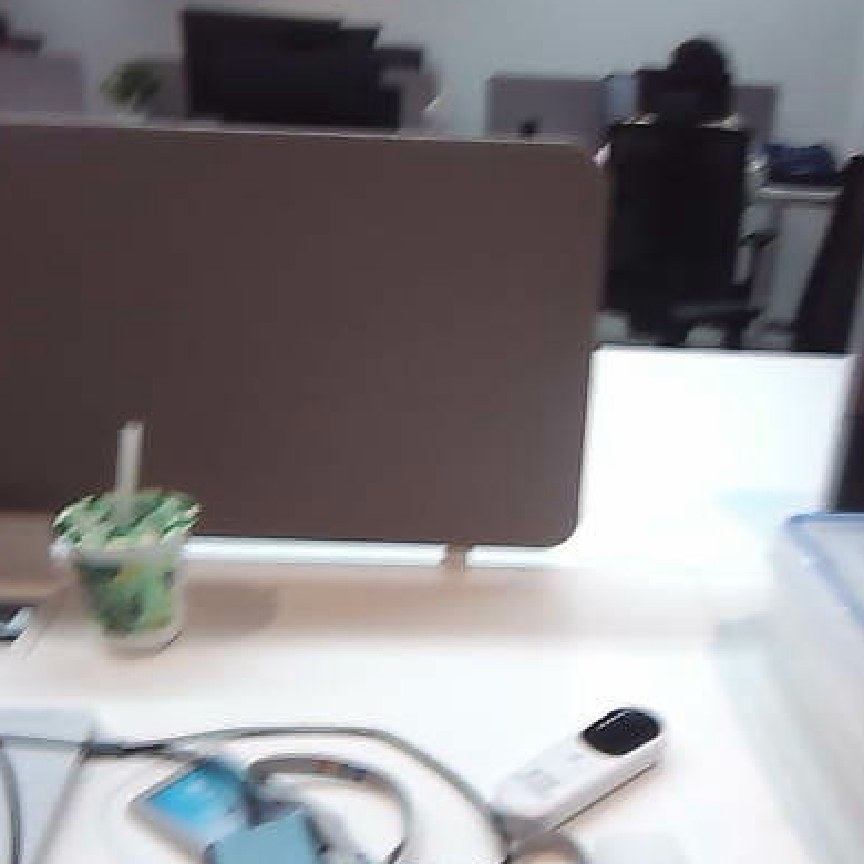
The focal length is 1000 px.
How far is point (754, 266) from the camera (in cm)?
396.2
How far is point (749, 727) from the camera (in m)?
0.66
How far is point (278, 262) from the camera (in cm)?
73.9
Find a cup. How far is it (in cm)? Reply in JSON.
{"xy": [122, 557], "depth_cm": 66.2}
